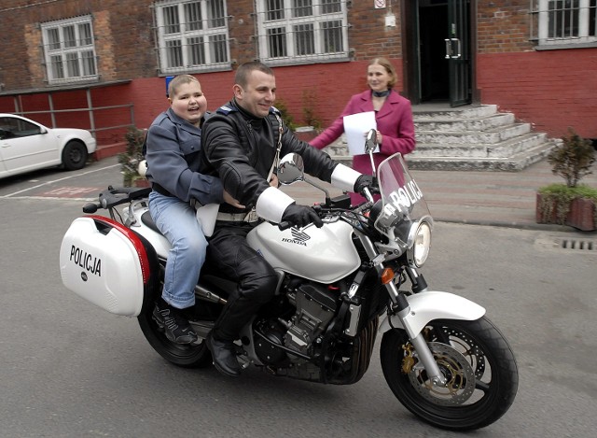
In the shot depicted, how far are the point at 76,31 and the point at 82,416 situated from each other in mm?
15341

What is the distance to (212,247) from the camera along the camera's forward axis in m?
3.73

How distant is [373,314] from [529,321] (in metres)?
1.90

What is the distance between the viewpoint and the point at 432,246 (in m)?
6.76

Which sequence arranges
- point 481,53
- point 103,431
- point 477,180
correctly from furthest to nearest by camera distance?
point 481,53, point 477,180, point 103,431

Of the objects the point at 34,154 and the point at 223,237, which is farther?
the point at 34,154

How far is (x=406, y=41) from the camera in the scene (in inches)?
490

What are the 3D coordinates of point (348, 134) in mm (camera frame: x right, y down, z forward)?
(397, -667, 5113)

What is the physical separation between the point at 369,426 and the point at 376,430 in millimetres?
49

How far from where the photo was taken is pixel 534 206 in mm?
7793

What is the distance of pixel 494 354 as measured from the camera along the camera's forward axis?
10.2ft

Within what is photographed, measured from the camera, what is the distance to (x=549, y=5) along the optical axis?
1099 centimetres

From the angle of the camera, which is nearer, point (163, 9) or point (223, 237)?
point (223, 237)

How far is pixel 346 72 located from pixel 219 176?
9972 millimetres

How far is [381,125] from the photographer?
5.39m

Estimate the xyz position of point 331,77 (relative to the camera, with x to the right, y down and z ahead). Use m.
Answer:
(0.69, -2.92, 13.34)

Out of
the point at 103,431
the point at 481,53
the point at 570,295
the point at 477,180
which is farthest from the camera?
the point at 481,53

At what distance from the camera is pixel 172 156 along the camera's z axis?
3.85 meters

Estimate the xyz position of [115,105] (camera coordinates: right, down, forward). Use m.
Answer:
(-4.69, -2.89, 16.47)

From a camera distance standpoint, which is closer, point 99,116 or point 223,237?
point 223,237

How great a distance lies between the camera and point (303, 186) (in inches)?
397

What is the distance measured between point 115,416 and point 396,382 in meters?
1.63

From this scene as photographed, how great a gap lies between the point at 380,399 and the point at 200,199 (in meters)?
1.56
